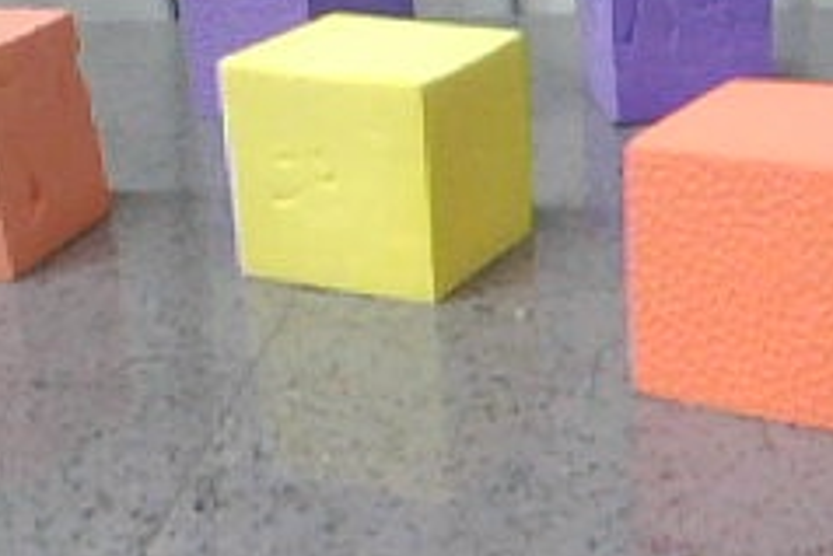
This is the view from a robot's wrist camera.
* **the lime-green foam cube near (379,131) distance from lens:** 44cm
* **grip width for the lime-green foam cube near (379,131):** 8cm
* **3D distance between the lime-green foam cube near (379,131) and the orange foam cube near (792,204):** 13cm
